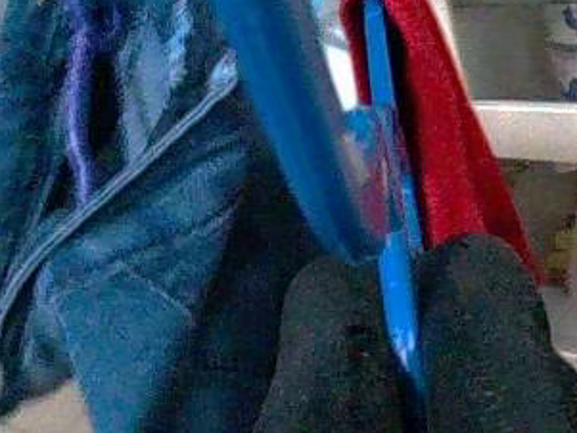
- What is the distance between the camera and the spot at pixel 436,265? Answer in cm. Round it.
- The camera sees the spot at pixel 436,265 at a depth of 8 cm.
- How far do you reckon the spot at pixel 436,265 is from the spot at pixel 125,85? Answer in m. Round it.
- A string stretched from the spot at pixel 436,265 to the spot at pixel 125,85 would measure 0.20 m.
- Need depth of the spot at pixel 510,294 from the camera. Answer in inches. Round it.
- The distance from the camera to the spot at pixel 510,294 is 3 in.
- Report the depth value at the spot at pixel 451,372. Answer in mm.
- In this image, the depth of the spot at pixel 451,372 is roughly 68 mm.
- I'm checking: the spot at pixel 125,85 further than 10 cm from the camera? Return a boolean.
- true
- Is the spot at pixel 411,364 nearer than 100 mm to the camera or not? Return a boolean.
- true
